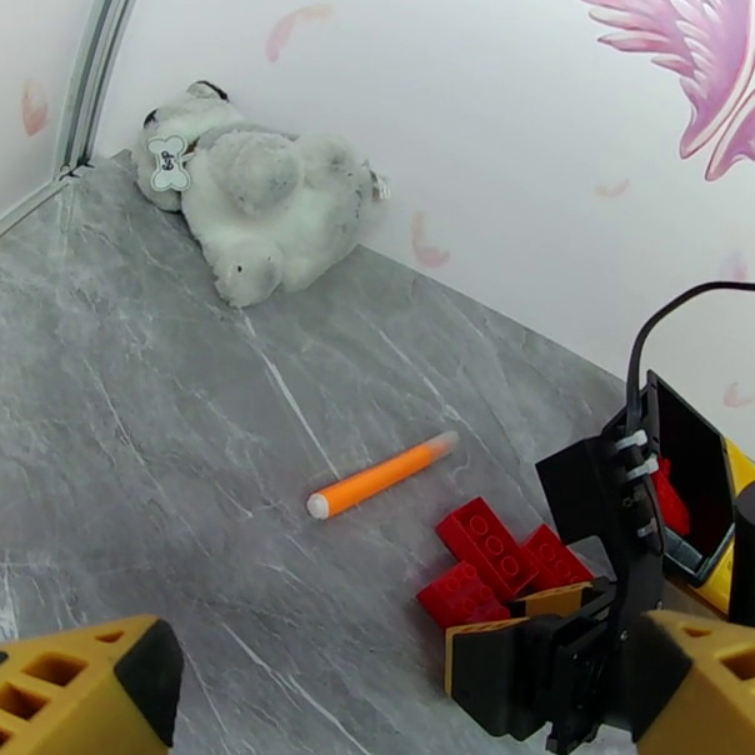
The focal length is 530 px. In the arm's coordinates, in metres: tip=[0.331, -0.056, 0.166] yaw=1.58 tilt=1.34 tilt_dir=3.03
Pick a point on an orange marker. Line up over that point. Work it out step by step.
Orange marker: at (338, 496)
Where the gripper would land: (242, 738)
Offset right in the image ≈ 0.032 m
Offset up in the image ≈ 0.143 m
Image right, in the arm's axes = (cos(yaw), sin(yaw)) = (cos(1.58), sin(1.58)) = (-0.009, 1.000)
Image up, in the arm's axes = (-sin(yaw), cos(yaw)) = (-1.000, -0.009)
Move = offset right × image right + offset up × image up = 0.032 × (-0.009, 1.000) + 0.143 × (-1.000, -0.009) = (-0.143, 0.031) m
Goal = tip + move = (0.331, -0.056) + (-0.143, 0.031) = (0.188, -0.025) m
Length of the move = √((-0.143)² + 0.031²) = 0.146 m
Lined up to begin with (within 0.02 m)? 0.146 ≥ 0.02, so no
